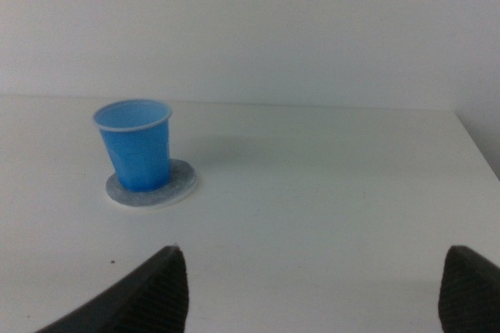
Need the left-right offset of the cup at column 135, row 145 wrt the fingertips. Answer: 5.9 inches left
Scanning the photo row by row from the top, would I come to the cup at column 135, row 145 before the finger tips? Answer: yes
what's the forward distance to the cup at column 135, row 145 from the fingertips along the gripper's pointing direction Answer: 10.4 inches
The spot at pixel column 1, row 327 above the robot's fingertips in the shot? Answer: no
